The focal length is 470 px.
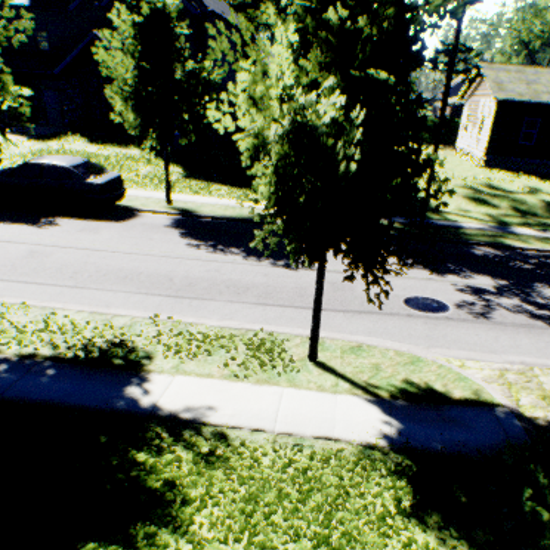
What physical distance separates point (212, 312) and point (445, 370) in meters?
4.97

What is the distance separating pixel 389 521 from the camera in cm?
477

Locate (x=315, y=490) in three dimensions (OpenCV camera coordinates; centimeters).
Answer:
(47, 253, 517)

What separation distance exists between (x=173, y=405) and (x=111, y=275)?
6075 millimetres

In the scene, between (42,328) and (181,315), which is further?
(181,315)

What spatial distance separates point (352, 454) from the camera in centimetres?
590

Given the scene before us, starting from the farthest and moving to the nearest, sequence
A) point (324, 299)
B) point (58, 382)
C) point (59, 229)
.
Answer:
point (59, 229), point (324, 299), point (58, 382)

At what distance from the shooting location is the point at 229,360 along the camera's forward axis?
8.15 m

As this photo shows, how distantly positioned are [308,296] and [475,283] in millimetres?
5037

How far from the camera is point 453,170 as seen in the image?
3058 cm

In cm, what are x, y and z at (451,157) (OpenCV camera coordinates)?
(1476, -938, 4040)

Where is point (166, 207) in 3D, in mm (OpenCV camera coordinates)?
(-4053, -2346, 18964)

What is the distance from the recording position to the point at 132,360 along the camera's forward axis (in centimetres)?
802

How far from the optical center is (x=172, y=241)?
1510 centimetres

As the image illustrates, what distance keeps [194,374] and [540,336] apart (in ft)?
24.3

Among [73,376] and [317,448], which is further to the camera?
[73,376]

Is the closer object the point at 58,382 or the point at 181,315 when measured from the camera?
the point at 58,382

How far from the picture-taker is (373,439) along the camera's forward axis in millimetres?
6196

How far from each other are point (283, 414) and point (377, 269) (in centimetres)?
274

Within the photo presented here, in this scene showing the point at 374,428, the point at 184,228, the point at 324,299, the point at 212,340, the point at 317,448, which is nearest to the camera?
the point at 317,448

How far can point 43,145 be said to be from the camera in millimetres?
29575

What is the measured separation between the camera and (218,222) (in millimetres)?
17797

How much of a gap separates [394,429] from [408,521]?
1.78 meters
